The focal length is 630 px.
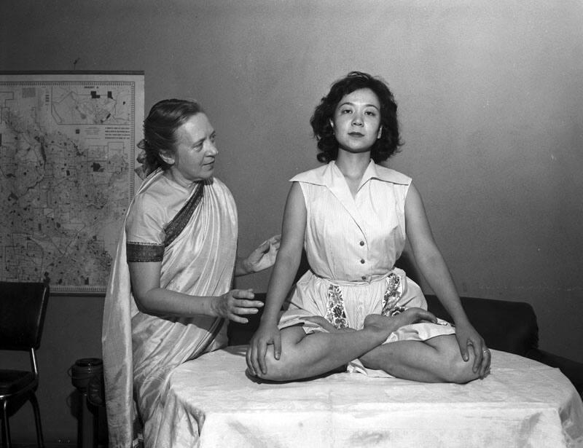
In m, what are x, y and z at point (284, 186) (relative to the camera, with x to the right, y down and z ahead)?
(-0.04, -0.21, 3.50)

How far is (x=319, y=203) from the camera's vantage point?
239 cm

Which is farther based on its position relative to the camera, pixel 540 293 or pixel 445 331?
pixel 540 293

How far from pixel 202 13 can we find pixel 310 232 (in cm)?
167

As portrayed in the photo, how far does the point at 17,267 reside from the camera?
11.9 ft

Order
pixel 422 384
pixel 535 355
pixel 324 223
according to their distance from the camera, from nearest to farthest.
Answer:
1. pixel 422 384
2. pixel 324 223
3. pixel 535 355

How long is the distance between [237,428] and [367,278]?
86cm

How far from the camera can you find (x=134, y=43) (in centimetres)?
347

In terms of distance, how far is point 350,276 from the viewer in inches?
92.7

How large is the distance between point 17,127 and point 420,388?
9.10ft

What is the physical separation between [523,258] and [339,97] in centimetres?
166

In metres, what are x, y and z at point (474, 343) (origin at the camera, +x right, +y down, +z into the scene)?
(0.56, 0.37, 1.93)

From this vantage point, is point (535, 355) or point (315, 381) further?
point (535, 355)

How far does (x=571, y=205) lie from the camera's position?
3479 mm

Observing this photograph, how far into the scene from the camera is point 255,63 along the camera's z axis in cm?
345

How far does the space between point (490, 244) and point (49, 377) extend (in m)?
2.63

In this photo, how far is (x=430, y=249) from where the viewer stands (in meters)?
2.31

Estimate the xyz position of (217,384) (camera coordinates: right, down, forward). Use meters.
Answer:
(-0.22, 0.48, 1.91)

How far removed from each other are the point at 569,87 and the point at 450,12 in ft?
2.52

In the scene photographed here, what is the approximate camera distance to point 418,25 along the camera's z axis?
341 centimetres

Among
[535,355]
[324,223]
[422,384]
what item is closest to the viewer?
[422,384]

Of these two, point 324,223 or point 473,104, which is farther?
point 473,104

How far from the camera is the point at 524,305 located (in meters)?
3.26
